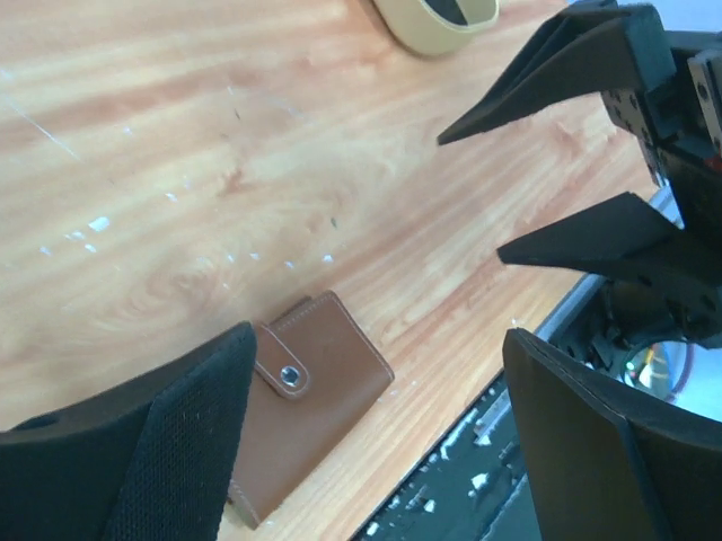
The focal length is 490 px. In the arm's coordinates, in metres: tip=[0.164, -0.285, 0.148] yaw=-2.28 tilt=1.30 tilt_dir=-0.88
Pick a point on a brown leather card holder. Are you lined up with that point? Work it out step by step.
Brown leather card holder: pixel (324, 372)
Spot straight below the gripper: (264, 382)
Gap right in the picture: about 0.032 m
Gap up in the picture: about 0.009 m
Picture right, in the arm's axes = (cos(yaw), sin(yaw)) = (cos(-2.28), sin(-2.28)) = (-0.651, -0.759)
Picture up, in the arm's axes = (-sin(yaw), cos(yaw)) = (0.759, -0.651)
Move = gap right * picture right + gap up * picture up = 0.032 * (-0.651, -0.759) + 0.009 * (0.759, -0.651) = (-0.014, -0.030) m
New position = tip + move = (0.164, -0.285) + (-0.014, -0.030) = (0.150, -0.315) m
Length of the move = sqrt((-0.014)^2 + (-0.030)^2) = 0.033 m
Lined up (within 0.02 m)? 0.033 >= 0.02, so no
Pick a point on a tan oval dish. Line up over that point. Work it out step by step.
Tan oval dish: pixel (433, 36)
Spot straight below the gripper: (264, 382)
Gap right in the picture: about 0.101 m
Gap up in the picture: about 0.278 m
Picture right, in the arm's axes = (cos(yaw), sin(yaw)) = (cos(-2.28), sin(-2.28)) = (-0.651, -0.759)
Picture up, in the arm's axes = (-sin(yaw), cos(yaw)) = (0.759, -0.651)
Move = gap right * picture right + gap up * picture up = 0.101 * (-0.651, -0.759) + 0.278 * (0.759, -0.651) = (0.145, -0.258) m
New position = tip + move = (0.164, -0.285) + (0.145, -0.258) = (0.309, -0.543) m
Length of the move = sqrt(0.145^2 + (-0.258)^2) = 0.296 m
Lined up to begin with (within 0.02 m)? 0.296 >= 0.02, so no
